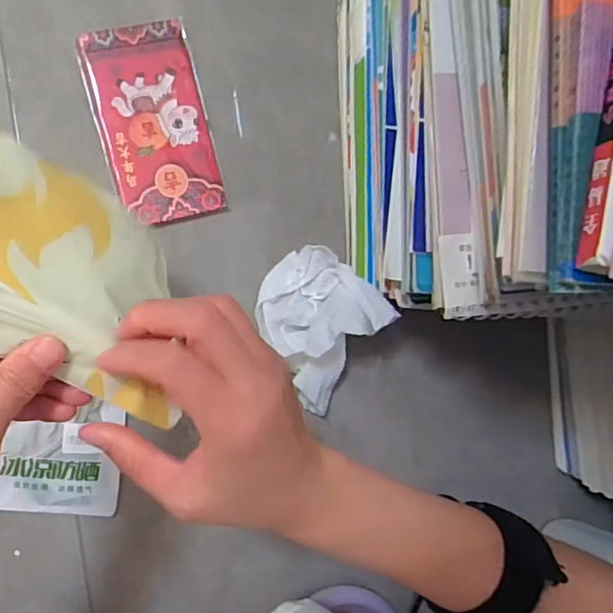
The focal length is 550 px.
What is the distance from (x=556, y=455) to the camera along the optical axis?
2.020 feet

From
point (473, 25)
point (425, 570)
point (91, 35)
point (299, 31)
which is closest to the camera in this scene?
point (425, 570)

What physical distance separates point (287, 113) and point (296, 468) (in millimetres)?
373

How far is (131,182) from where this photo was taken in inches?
18.43

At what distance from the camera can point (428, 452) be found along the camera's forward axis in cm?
58.0

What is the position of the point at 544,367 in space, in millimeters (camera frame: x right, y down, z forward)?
(236, 66, 618)

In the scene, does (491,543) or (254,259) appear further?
(254,259)

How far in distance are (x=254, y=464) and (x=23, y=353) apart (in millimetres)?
115

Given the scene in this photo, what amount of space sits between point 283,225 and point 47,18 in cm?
27.1

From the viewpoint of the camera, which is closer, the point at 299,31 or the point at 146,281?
the point at 146,281

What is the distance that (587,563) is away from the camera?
321mm

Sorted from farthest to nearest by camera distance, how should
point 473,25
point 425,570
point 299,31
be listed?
1. point 299,31
2. point 473,25
3. point 425,570

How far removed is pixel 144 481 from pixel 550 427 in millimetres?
499

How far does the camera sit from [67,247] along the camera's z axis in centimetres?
27.0

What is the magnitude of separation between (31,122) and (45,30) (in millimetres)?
80

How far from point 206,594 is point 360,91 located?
472mm

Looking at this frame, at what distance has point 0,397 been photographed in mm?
216

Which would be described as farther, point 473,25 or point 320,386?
point 320,386

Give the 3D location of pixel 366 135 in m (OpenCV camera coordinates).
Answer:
(0.046, -0.149, 0.517)

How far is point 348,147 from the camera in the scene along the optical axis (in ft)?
1.759

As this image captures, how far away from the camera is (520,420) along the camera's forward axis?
0.616m

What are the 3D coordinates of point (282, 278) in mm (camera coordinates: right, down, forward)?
(-27, -24, 512)

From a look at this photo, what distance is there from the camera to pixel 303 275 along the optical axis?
0.519 metres
